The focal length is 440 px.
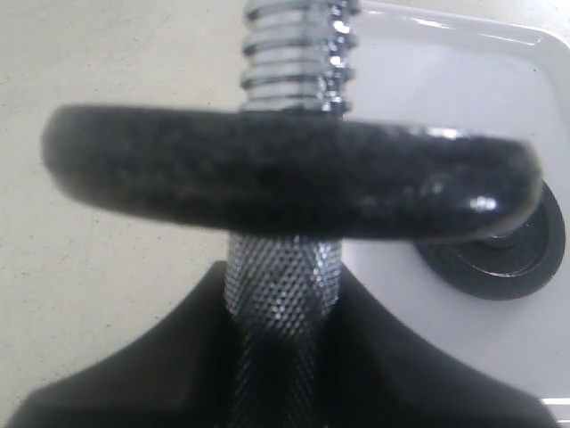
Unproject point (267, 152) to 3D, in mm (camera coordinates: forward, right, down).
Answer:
(68, -2, -7)

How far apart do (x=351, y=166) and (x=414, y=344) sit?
33 mm

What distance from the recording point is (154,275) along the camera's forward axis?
0.223m

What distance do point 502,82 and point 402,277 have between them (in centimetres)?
16.6

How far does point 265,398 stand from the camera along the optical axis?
87 mm

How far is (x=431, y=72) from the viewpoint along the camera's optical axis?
0.992 ft

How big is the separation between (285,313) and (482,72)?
0.931ft

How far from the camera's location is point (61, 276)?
0.218 meters

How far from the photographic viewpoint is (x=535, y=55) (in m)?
0.322

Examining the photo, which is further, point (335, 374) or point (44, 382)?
point (44, 382)

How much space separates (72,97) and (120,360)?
229 mm

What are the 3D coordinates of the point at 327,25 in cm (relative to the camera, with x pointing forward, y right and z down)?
(8.6, 0.9, -3.3)

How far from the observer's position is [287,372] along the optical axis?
87 millimetres

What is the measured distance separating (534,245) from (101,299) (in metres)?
0.228

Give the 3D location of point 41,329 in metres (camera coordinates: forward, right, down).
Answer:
(0.208, -0.113, 0.063)

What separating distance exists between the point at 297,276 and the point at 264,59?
1.71 inches

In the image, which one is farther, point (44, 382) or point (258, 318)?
point (44, 382)

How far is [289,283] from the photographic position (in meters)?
0.084

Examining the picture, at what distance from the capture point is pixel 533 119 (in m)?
0.298

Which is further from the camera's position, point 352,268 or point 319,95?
point 352,268

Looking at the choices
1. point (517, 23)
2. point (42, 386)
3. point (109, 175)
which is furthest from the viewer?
point (517, 23)

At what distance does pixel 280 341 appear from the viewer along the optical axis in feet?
0.281

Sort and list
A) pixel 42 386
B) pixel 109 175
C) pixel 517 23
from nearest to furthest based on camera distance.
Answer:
pixel 109 175
pixel 42 386
pixel 517 23
